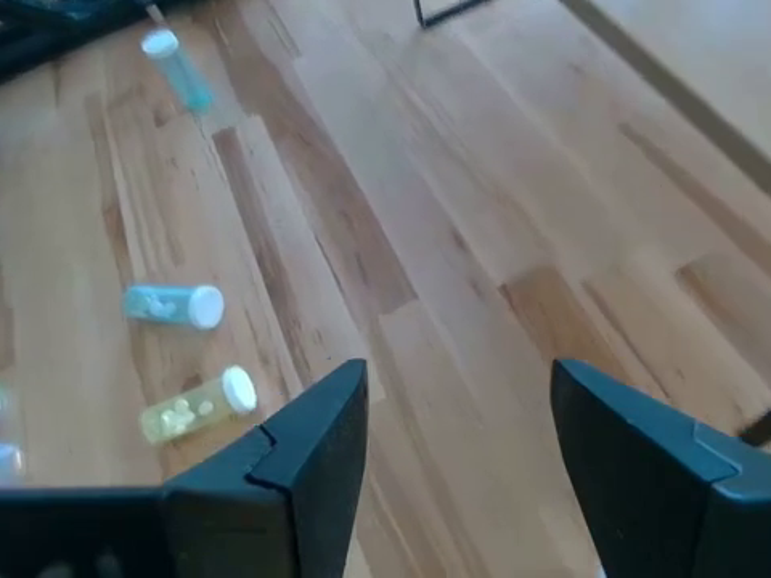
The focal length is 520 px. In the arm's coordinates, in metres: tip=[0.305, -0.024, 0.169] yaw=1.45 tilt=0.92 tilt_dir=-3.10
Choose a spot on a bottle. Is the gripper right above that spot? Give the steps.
Bottle: pixel (220, 398)
Going straight down, the gripper lands at: (515, 508)
Error right in the picture ≈ -0.165 m
Error up in the picture ≈ 0.061 m
Picture right, in the arm's axes = (cos(yaw), sin(yaw)) = (cos(1.45), sin(1.45)) = (0.121, 0.993)
Picture up, in the arm's axes = (-sin(yaw), cos(yaw)) = (-0.993, 0.121)
Move = error right * picture right + error up * picture up = -0.165 * (0.121, 0.993) + 0.061 * (-0.993, 0.121) = (-0.081, -0.156) m
New position = tip + move = (0.305, -0.024) + (-0.081, -0.156) = (0.224, -0.180) m
Length of the move = sqrt((-0.081)^2 + (-0.156)^2) = 0.176 m
Lined up (within 0.02 m)? 0.176 >= 0.02, so no
